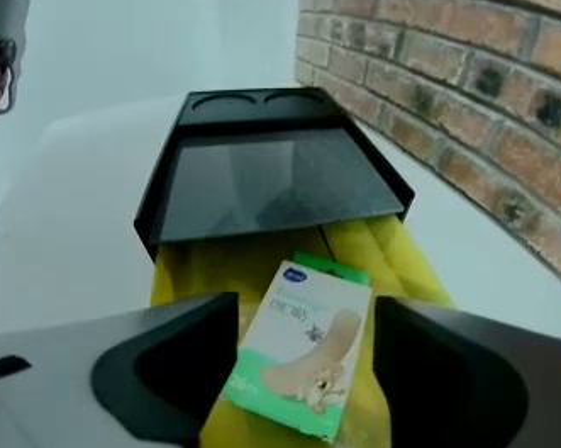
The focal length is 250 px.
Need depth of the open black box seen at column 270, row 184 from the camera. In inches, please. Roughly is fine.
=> 9 inches
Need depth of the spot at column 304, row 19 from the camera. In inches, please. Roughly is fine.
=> 19 inches
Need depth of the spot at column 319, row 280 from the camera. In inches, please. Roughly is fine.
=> 8 inches
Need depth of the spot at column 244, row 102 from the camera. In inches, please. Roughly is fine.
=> 12 inches
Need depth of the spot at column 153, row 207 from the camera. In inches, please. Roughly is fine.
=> 7 inches
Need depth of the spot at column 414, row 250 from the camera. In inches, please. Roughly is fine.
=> 7 inches
